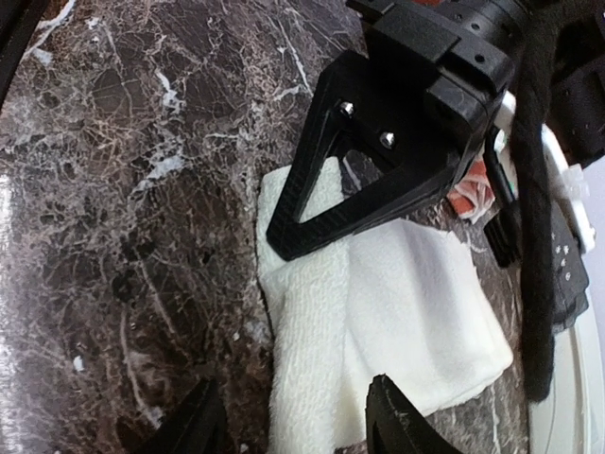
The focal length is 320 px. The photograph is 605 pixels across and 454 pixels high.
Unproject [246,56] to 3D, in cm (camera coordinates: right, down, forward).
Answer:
(-3.3, -11.8, 20.1)

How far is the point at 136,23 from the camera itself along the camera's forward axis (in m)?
0.155

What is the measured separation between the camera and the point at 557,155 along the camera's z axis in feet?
0.292

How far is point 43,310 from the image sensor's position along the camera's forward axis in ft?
0.284

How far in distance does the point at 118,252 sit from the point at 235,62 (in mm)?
145

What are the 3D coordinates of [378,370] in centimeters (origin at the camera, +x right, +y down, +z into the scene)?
(4.1, 6.9, 14.3)

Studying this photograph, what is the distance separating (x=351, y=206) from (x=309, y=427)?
3.32 inches

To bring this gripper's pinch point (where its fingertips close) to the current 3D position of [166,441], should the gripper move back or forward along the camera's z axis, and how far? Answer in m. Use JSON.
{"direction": "back", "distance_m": 0.036}

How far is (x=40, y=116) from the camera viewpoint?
106 millimetres

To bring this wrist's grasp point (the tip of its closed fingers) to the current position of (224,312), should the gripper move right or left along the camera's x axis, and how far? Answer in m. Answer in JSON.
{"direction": "left", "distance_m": 0.029}

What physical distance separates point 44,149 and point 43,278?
0.177 ft

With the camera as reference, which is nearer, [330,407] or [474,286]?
[330,407]

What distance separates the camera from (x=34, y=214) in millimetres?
95

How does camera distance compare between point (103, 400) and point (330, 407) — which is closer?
point (103, 400)

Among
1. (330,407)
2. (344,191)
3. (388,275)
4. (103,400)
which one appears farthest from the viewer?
(344,191)

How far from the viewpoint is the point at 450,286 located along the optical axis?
0.212m

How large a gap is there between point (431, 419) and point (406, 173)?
0.550ft

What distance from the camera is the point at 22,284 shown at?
0.085 metres

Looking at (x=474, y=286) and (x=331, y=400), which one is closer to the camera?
(x=331, y=400)

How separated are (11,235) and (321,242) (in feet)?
0.394

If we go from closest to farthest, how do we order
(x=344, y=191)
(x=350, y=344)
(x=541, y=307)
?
(x=541, y=307), (x=350, y=344), (x=344, y=191)

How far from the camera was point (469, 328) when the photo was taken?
0.202m

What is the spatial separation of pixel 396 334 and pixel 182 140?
14.8cm

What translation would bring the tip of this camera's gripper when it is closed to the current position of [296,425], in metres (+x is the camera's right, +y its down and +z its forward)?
(0.001, 0.020, 0.010)

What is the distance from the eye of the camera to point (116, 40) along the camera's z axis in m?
0.143

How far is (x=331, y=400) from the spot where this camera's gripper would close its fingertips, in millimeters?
27

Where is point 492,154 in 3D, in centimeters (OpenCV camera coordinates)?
(8.3, -3.1, 11.6)
